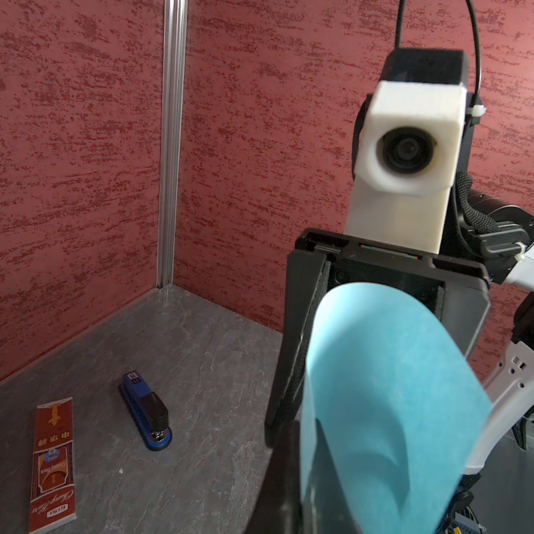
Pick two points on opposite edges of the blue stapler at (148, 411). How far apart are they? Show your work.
Physical size ≈ 15.0 cm
Endpoints: (129, 372), (166, 447)
Apparent size = √((166 - 129)² + (447 - 372)²) = 84 px
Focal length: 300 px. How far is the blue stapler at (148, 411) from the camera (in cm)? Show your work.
Depth = focal length · physical size / apparent size = 300 · 15.0 / 84 = 53.6 cm
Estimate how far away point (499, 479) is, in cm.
61.6
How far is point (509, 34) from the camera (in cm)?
53.4
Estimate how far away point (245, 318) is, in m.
0.862
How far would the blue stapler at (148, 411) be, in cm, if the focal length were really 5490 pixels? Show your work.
Depth = focal length · physical size / apparent size = 5490 · 15.0 / 84 = 980.4 cm
